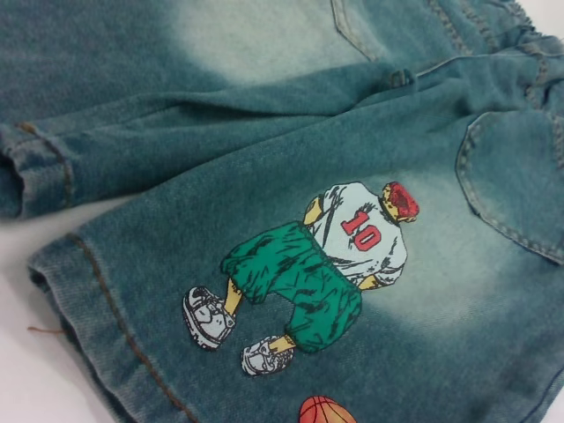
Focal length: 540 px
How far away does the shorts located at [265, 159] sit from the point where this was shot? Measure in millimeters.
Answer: 238 mm.
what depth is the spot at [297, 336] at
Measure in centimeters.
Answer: 22.7 cm.
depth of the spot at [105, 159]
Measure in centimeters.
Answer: 20.9 cm.
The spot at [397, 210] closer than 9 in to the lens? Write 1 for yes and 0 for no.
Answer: 0
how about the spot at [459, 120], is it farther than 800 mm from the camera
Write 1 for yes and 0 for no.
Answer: 0
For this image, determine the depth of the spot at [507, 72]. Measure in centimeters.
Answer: 41.1 cm.
